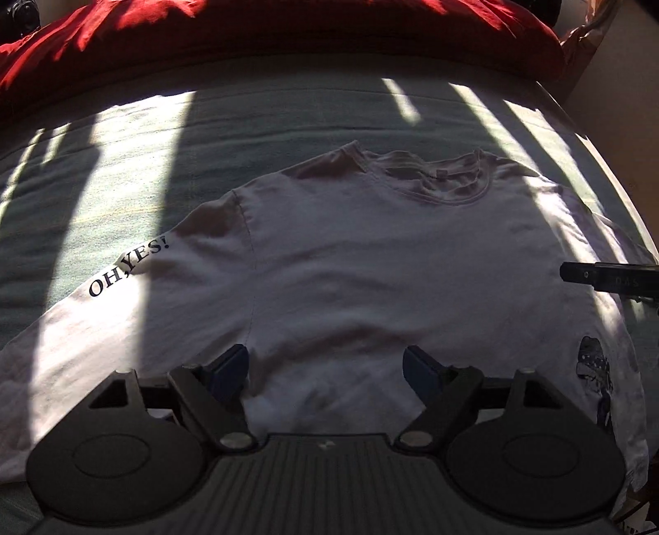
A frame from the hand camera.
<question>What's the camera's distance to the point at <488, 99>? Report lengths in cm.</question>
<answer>45.8cm</answer>
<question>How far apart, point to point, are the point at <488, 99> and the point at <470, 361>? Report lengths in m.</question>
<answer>0.511m</answer>
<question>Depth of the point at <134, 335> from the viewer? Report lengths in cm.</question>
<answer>20.4cm</answer>
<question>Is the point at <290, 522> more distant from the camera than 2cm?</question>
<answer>yes</answer>
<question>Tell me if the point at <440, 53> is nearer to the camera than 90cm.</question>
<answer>yes</answer>
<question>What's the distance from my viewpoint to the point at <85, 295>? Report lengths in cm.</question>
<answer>21.1cm</answer>
